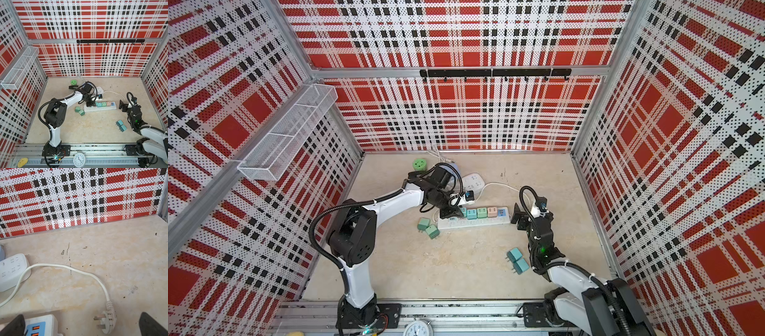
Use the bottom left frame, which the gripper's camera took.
viewer distance to the blue USB panel at (x=34, y=334) (cm): 18.4
the spot at (x=64, y=284) distance from viewpoint (cm): 28.9
depth at the white socket block at (x=10, y=271) (cm): 30.3
proximity winner the spot at (x=120, y=228) vs the spot at (x=55, y=312): spot at (x=55, y=312)
